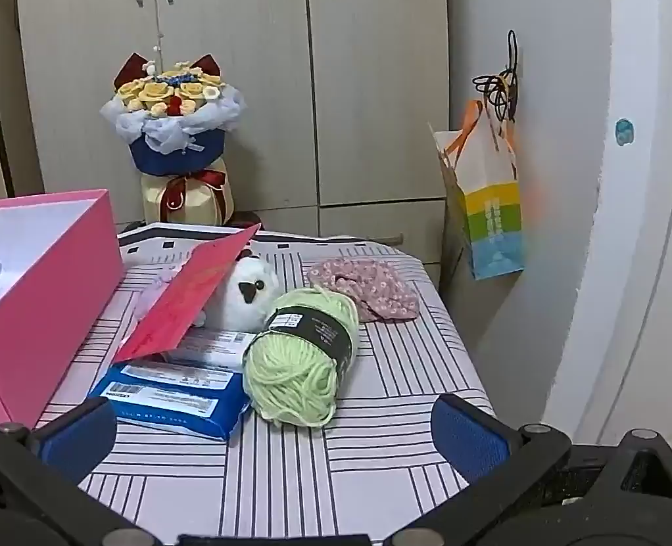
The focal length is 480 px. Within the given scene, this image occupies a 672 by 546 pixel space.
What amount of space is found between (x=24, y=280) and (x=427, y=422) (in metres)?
0.333

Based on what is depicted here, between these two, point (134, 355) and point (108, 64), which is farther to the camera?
point (108, 64)

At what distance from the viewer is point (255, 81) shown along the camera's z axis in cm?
108.4

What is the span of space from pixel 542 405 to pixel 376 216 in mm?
673

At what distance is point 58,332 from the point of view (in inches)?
15.02

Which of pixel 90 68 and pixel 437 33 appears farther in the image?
pixel 437 33

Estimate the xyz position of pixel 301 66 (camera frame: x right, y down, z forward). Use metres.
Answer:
(-0.071, -0.489, 1.088)

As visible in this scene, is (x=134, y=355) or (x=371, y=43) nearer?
(x=134, y=355)

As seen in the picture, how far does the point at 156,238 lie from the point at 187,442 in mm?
415

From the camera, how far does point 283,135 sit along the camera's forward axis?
1153 millimetres

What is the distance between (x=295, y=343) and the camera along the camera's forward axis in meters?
0.330

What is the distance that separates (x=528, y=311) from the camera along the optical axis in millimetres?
877

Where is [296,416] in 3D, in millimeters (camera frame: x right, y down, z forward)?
(-25, 96, 321)

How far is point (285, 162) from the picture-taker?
3.881 ft

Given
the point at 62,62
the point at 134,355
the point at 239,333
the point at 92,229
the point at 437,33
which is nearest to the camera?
the point at 134,355

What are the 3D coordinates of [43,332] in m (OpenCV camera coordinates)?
(-0.242, 0.049, 0.355)

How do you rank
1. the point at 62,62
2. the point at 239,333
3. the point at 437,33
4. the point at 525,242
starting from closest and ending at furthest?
the point at 239,333 < the point at 525,242 < the point at 62,62 < the point at 437,33

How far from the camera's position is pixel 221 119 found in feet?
2.886

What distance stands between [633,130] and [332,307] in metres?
0.521

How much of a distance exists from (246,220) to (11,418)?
85.6 cm

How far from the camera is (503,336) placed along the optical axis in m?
1.001

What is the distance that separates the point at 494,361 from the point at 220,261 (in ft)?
2.611

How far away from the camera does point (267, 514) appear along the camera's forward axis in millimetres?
277
